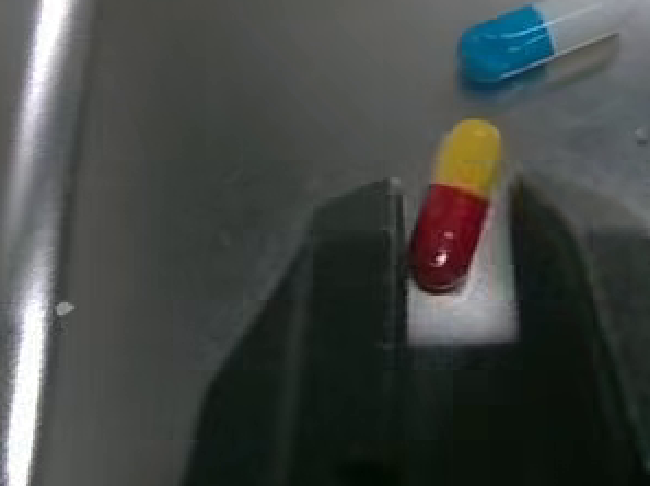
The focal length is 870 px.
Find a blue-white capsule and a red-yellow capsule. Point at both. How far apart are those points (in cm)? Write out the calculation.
Blue-white capsule: at (541, 31), depth ~ 10.8 cm
Red-yellow capsule: at (449, 228), depth ~ 9.9 cm
Difference across the image ~ 2.6 cm
Depth difference = 10.8 - 9.9 = 0.9 cm
Distance = sqrt(difference across the image**2 + depth difference**2) = sqrt(2.6**2 + 0.9**2) = 2.8 cm
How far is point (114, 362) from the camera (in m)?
0.098
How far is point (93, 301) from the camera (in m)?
0.101
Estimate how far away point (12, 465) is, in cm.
9.4
